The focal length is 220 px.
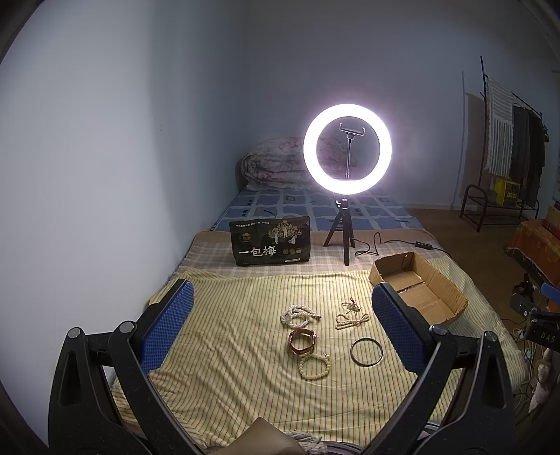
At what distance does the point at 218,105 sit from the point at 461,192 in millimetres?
2534

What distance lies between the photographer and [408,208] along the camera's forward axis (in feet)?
6.420

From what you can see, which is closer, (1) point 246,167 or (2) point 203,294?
(2) point 203,294

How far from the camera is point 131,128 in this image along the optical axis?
40.4cm

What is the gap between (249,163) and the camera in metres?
1.344

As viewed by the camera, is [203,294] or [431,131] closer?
[203,294]

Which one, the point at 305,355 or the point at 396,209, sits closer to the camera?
the point at 305,355

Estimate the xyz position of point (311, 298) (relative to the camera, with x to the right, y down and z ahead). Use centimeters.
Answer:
(8.0, 19.9, 52.6)

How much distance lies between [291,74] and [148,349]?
1.901m

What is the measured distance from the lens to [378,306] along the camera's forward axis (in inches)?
3.81

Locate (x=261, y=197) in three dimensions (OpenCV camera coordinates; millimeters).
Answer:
(-114, -141, 1306)

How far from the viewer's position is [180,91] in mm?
599

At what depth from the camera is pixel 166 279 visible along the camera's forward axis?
58.9 cm

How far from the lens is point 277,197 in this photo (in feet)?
4.240

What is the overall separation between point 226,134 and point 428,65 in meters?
2.009

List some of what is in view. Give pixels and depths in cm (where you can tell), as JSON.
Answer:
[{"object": "brown band", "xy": [301, 341]}, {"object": "white rope bracelet", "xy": [298, 315]}, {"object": "yellow striped cloth", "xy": [217, 350], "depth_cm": 38.3}, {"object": "dark bangle", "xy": [366, 352]}, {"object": "pale bead bracelet", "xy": [314, 366]}, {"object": "red-green charm", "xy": [351, 307], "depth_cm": 48.3}]

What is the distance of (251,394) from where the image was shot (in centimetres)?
29.4

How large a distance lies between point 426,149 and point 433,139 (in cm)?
13.5
